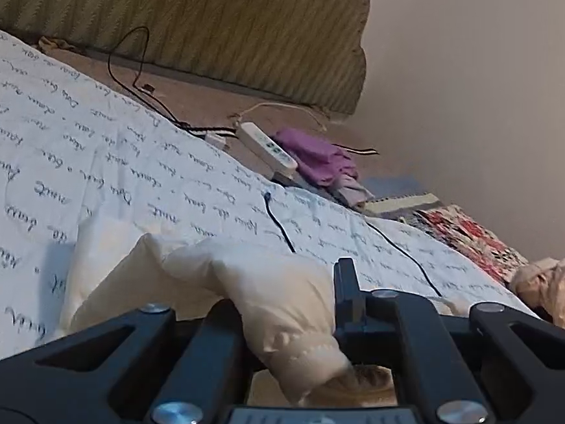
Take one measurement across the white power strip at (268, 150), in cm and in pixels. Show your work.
True span: about 18.4 cm
Edge pixels: (239, 125), (294, 174)
Span in pixels = sqrt((294 - 239)^2 + (174 - 125)^2) = 74 px
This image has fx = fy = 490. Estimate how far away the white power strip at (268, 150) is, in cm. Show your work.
Distance = focal length * true span / span in pixels = 490 * 18.4 / 74 = 121.8 cm
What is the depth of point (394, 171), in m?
1.916
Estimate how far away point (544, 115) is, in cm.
215.2
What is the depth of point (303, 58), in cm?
187.3
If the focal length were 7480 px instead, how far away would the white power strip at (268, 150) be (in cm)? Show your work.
Distance = focal length * true span / span in pixels = 7480 * 18.4 / 74 = 1859.9 cm
